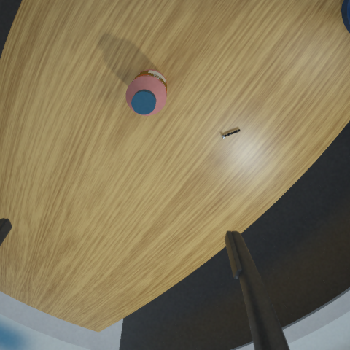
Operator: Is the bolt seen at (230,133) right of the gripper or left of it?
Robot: right
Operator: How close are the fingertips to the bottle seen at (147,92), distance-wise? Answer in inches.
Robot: 8.1
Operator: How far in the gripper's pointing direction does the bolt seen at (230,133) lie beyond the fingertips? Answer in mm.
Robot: 315
